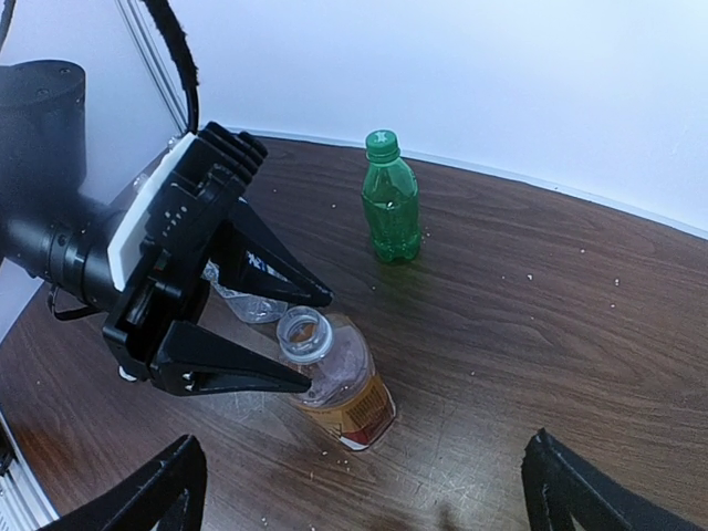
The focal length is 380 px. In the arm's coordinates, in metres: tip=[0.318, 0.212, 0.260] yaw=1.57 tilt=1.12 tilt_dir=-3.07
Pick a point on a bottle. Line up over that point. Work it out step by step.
Bottle: pixel (389, 194)
Where the gripper would land: (414, 506)
Offset right in the image ≈ 0.007 m, ignoring height (the point only appears left of the landing spot because of the viewpoint)
Offset up in the image ≈ 0.268 m
Image right, in the arm's axes = (cos(yaw), sin(yaw)) = (cos(1.57), sin(1.57)) = (0.001, 1.000)
Image up, in the arm's axes = (-sin(yaw), cos(yaw)) = (-1.000, 0.001)
Move = offset right × image right + offset up × image up = 0.007 × (0.001, 1.000) + 0.268 × (-1.000, 0.001) = (-0.268, 0.007) m
Target = tip + move = (0.318, 0.212) + (-0.268, 0.007) = (0.050, 0.219) m
Distance to move = √((-0.268)² + 0.007²) = 0.268 m
Lined up before moving (within 0.02 m)? 0.268 ≥ 0.02, so no
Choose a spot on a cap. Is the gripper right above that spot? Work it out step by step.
Cap: pixel (382, 143)
Where the gripper would land: (414, 506)
Offset right in the image ≈ 0.008 m, ignoring height (the point only appears left of the landing spot because of the viewpoint)
Offset up in the image ≈ 0.279 m
Image right, in the arm's axes = (cos(yaw), sin(yaw)) = (cos(1.57), sin(1.57)) = (0.001, 1.000)
Image up, in the arm's axes = (-sin(yaw), cos(yaw)) = (-1.000, 0.001)
Move = offset right × image right + offset up × image up = 0.008 × (0.001, 1.000) + 0.279 × (-1.000, 0.001) = (-0.279, 0.008) m
Target = tip + move = (0.318, 0.212) + (-0.279, 0.008) = (0.039, 0.220) m
Distance to move = √((-0.279)² + 0.008²) = 0.279 m
Lined up (within 0.02 m)? 0.279 ≥ 0.02, so no
